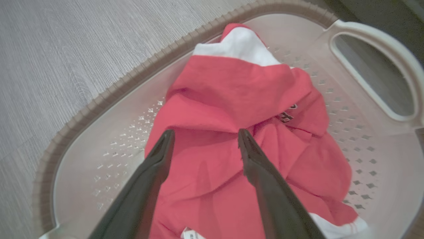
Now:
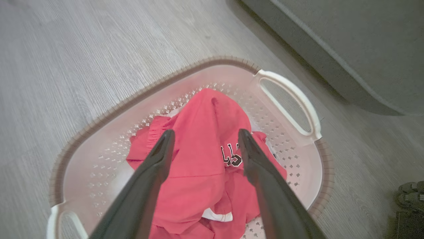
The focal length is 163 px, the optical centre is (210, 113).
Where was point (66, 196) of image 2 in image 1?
[59, 218]
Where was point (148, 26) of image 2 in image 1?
out of view
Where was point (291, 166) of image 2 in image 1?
[358, 160]
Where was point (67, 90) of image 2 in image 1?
[62, 68]
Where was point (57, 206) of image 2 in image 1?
[46, 235]
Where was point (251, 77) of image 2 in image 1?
[318, 32]
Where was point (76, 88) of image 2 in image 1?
[72, 64]
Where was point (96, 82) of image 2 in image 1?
[95, 55]
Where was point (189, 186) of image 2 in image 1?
[234, 196]
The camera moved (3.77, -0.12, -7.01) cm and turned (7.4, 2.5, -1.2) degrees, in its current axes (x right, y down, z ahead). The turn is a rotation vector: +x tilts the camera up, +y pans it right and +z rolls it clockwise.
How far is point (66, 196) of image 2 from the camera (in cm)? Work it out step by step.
Same point in image 1: (59, 218)
Lens distortion: too large to triangulate
Depth by eye ≈ 16.9 cm
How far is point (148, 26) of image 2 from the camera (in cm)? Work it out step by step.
Same point in image 1: out of view, so can't triangulate
Depth by eye ≈ 43.0 cm
